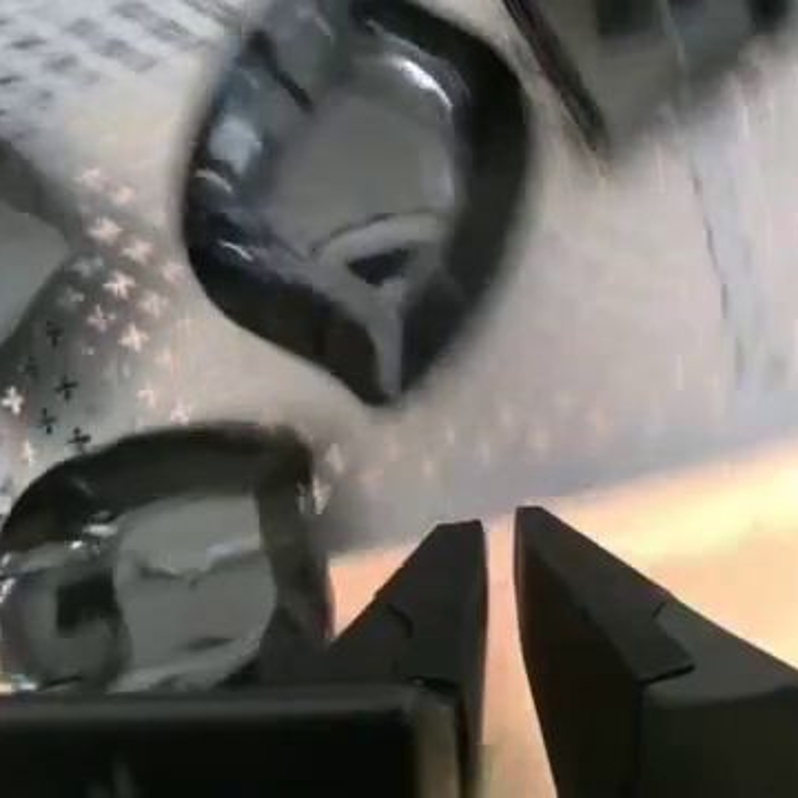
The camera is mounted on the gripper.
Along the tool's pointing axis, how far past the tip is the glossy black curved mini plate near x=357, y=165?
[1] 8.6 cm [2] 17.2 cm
[1]
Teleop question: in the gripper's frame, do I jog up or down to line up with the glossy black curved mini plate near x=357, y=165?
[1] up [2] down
[1]
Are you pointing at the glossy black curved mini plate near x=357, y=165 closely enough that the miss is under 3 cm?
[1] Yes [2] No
[2]
